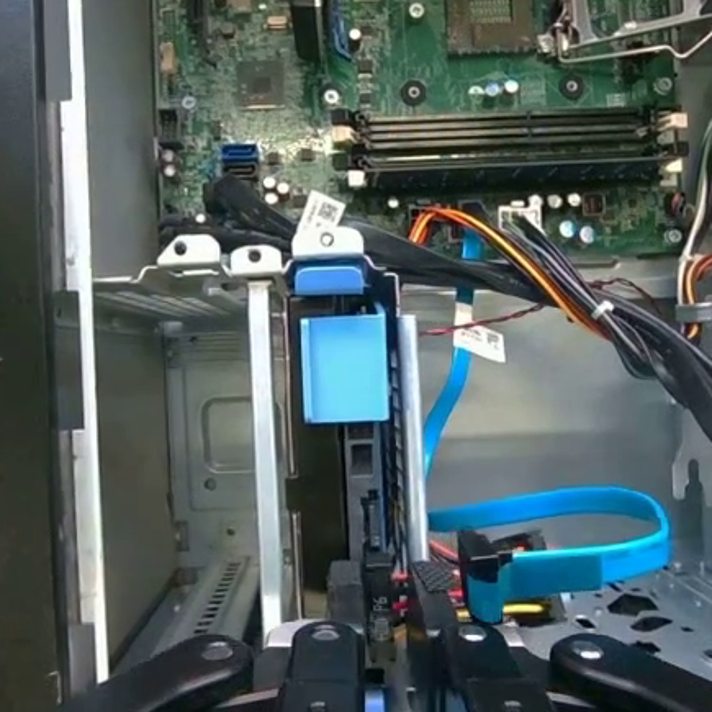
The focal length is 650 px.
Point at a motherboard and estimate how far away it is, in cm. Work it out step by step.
Location: (385, 76)
Edges: (157, 99), (676, 99)
Size in the image = 676 - 157 = 519 px
True size: about 24.5 cm
Depth = focal length * true size / size in the image = 650 * 24.5 / 519 = 30.7 cm
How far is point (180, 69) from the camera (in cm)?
30.5
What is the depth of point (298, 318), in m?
0.17
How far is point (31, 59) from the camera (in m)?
0.15
